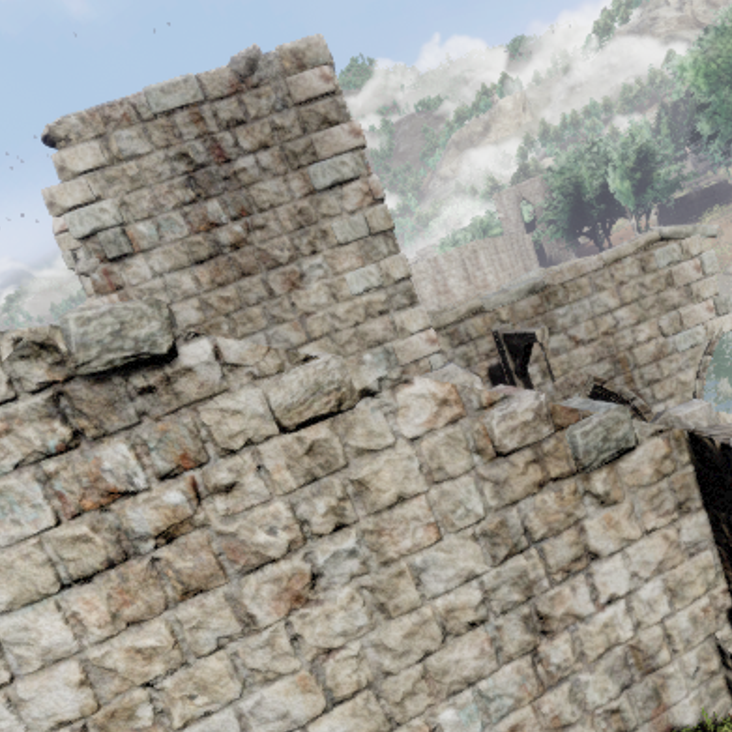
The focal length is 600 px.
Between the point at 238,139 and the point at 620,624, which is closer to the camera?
the point at 620,624

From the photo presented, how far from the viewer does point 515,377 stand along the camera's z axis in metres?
9.78

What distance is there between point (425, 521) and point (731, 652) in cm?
375

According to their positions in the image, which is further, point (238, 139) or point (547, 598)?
point (238, 139)

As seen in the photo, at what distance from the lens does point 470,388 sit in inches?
210

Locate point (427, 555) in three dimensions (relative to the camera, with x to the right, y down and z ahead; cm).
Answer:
(56, 170, 523)

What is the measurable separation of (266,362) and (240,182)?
5.49 m

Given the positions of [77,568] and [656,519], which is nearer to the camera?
[77,568]

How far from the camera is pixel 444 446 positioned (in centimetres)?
528

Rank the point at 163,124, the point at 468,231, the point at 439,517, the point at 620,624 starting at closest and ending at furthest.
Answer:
the point at 439,517
the point at 620,624
the point at 163,124
the point at 468,231

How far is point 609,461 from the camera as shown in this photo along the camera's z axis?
18.1 ft

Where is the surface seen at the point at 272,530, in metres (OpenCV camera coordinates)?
(-0.75, 1.37, 5.00)

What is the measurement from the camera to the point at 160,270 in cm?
973

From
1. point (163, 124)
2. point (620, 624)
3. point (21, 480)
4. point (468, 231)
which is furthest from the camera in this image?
point (468, 231)

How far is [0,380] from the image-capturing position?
15.4ft

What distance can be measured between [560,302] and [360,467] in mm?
7315

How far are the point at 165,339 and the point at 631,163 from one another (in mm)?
48512

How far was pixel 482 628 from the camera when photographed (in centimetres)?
532

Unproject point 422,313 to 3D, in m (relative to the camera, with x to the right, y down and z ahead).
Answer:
(0.95, -0.83, 9.84)

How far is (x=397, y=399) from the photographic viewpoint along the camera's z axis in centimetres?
521

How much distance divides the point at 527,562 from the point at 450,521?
901mm

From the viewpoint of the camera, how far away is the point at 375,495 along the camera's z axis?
5159 millimetres

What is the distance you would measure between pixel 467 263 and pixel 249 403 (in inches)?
1317
